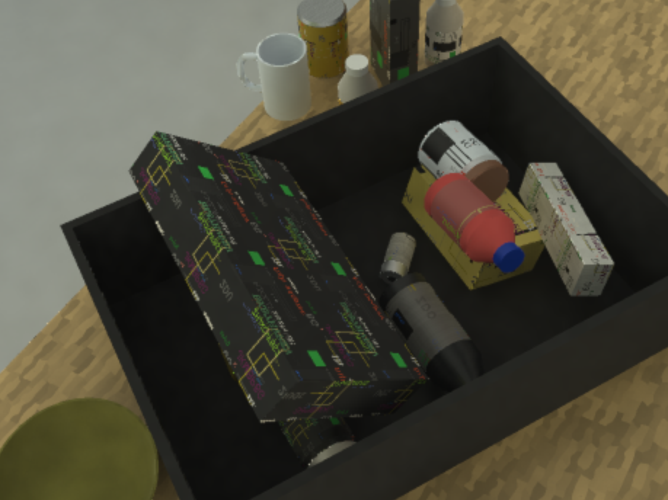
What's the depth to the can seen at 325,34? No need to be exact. 127 centimeters
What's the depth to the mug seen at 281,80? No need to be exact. 123 centimeters
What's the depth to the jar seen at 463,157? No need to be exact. 103 centimeters
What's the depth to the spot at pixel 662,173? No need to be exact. 120 centimeters
